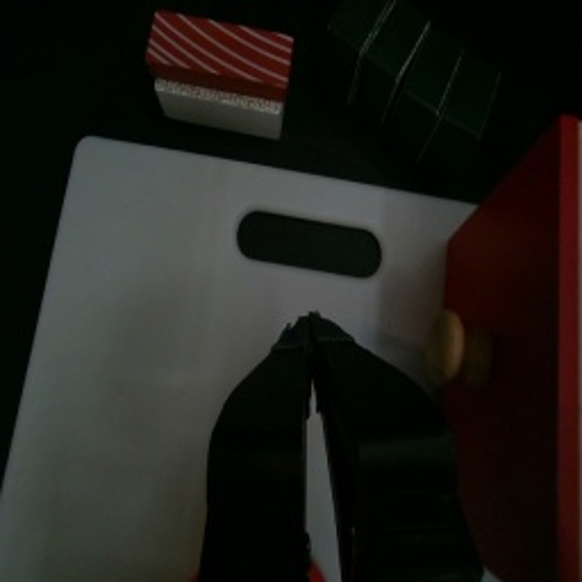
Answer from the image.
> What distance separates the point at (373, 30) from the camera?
approximately 8.3 inches
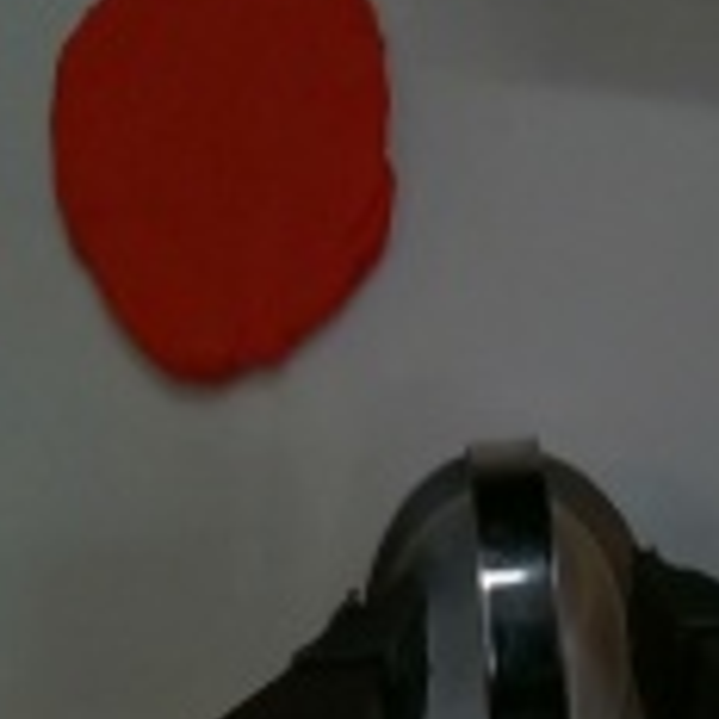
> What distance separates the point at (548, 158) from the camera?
approximately 8.5 inches
